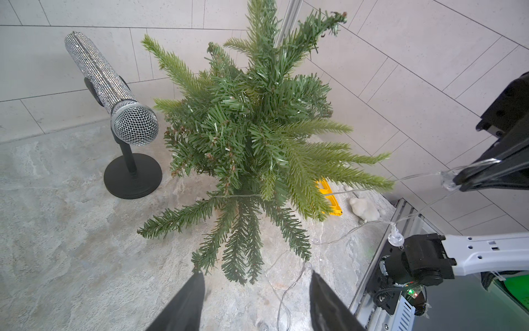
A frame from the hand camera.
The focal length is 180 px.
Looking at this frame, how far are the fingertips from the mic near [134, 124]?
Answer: 223 mm
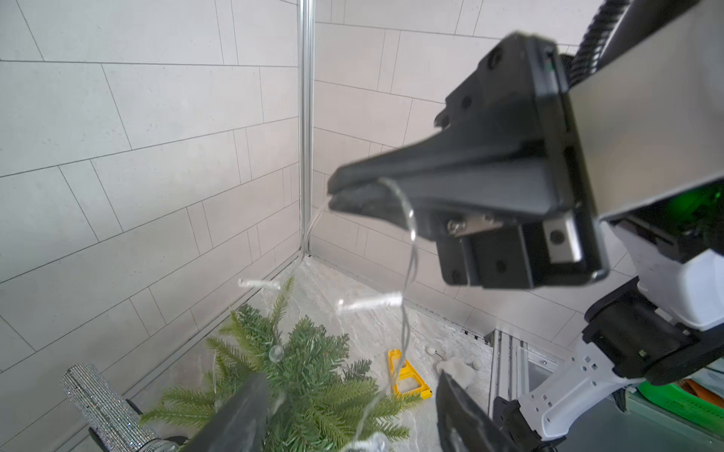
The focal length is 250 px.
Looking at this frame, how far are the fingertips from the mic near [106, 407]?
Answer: 422 mm
